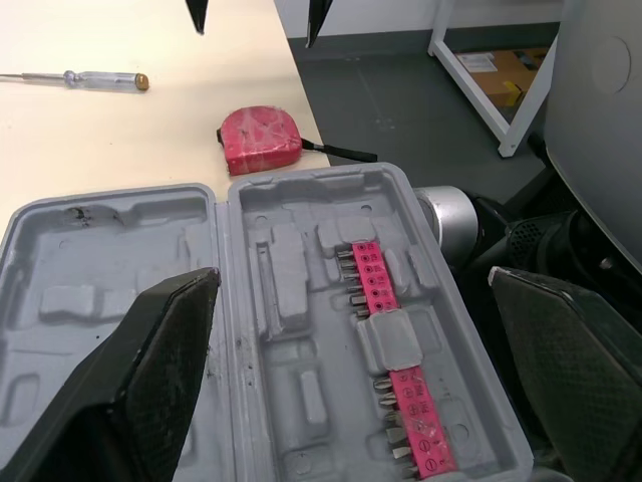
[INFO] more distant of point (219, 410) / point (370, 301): point (370, 301)
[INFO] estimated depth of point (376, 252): 9 inches
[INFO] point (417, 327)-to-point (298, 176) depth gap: 2 inches
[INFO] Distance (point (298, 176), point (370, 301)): 4 inches
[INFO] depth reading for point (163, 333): 3 inches
